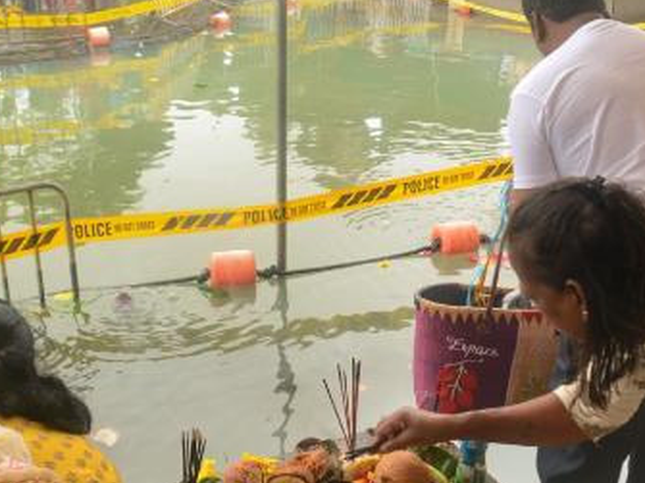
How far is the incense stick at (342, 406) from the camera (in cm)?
287.3
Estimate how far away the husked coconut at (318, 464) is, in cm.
258.0
